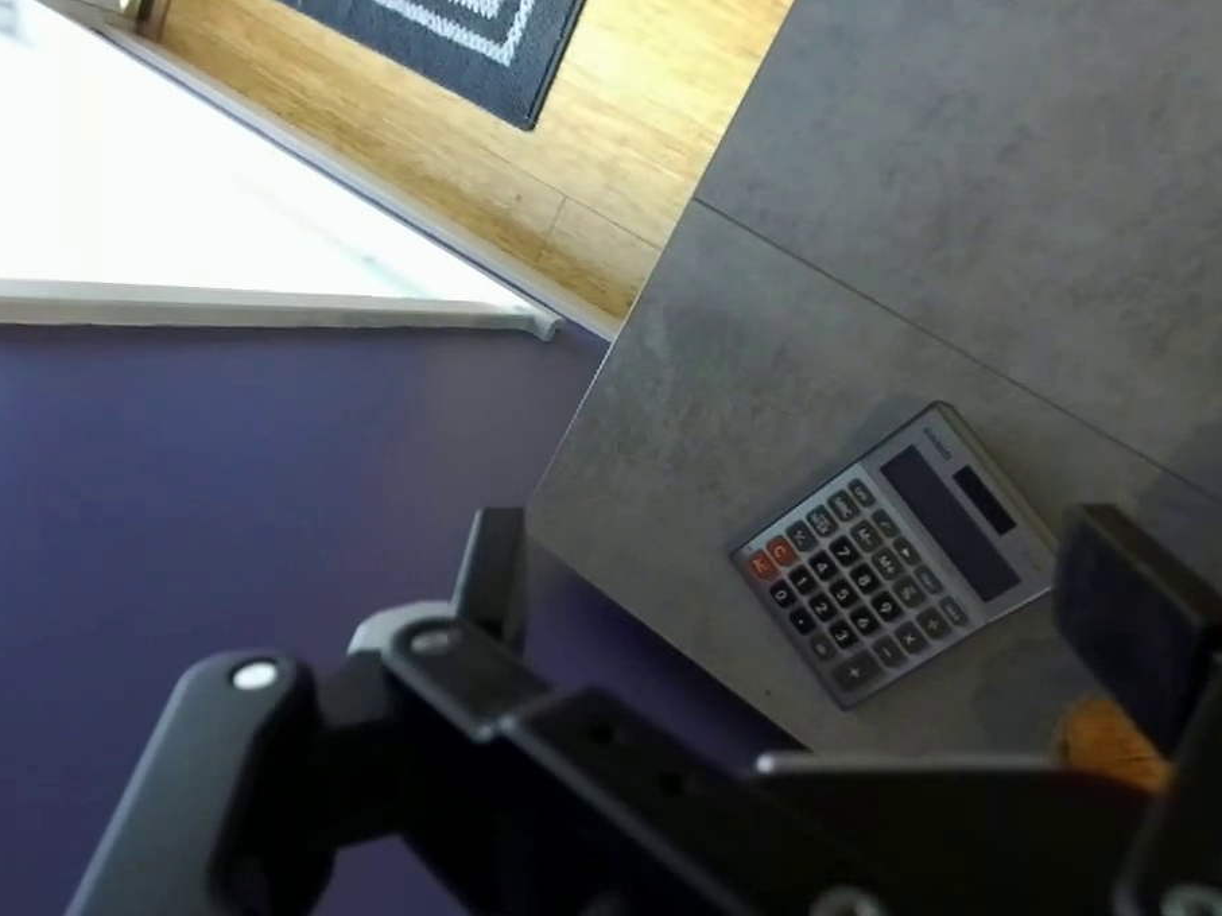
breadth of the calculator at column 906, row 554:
14 cm
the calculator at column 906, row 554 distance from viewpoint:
50 cm
